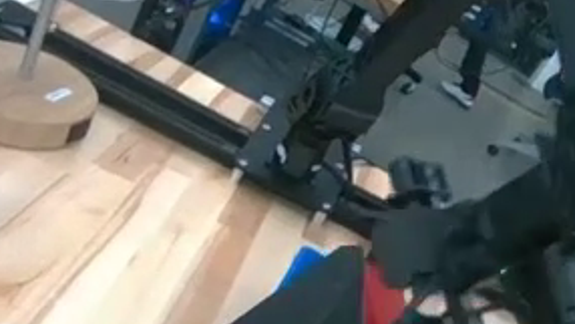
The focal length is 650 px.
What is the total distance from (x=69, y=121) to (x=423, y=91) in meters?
3.63

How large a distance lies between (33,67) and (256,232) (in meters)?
0.28

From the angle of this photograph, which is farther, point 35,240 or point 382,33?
point 382,33

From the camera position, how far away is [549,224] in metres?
0.40

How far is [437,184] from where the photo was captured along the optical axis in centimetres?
53.0

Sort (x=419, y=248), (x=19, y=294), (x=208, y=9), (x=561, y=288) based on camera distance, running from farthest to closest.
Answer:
(x=208, y=9) → (x=19, y=294) → (x=419, y=248) → (x=561, y=288)

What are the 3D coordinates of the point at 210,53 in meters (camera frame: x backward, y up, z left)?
(-2.666, 0.425, 0.287)

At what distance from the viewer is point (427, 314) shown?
48.2cm

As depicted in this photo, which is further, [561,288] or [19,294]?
[19,294]

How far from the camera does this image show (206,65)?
8.431 ft

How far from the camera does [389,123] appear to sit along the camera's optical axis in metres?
3.46

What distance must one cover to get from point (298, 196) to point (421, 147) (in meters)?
2.69

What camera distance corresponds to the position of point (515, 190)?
0.43 meters

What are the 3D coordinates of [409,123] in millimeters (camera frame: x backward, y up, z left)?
(-3576, 212, -678)

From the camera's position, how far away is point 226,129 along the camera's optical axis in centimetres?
83.2

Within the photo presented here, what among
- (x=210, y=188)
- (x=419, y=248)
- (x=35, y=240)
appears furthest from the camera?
(x=210, y=188)

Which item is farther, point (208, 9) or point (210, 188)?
point (208, 9)

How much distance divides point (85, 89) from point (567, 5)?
0.51 metres

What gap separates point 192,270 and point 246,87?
1.97 metres

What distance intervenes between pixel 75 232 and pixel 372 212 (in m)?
0.34

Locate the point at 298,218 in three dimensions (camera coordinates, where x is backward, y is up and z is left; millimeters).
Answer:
(-774, -66, -16)

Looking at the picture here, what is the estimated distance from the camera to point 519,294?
0.41 metres

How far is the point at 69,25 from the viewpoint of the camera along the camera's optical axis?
34.91 inches
